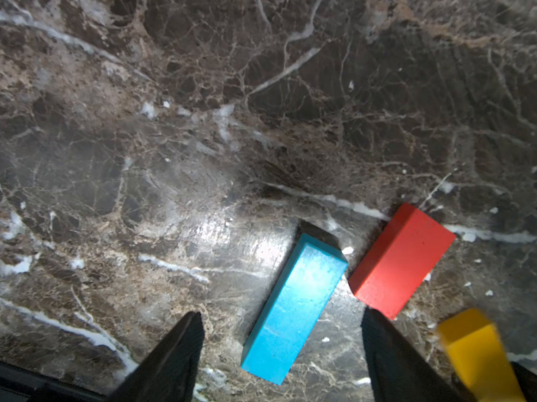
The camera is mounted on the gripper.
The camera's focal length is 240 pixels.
Q1. Do you need to move left to be aligned with the light blue block at (316, 266)? Reply YES or NO.
A1. NO

Q2. Tell me how far the end effector's fingertips are from the long yellow block at (469, 335). I need it in mm. Number only.
A2. 136

Q3. What's the lateral misalignment of the red block at (412, 244) relative to the jaws? I need it in mm. Number only. Count right as positive.
A3. 76

Q4. What's the remaining forward stroke to the light blue block at (316, 266)? I need it in mm. Number only.
A4. 41

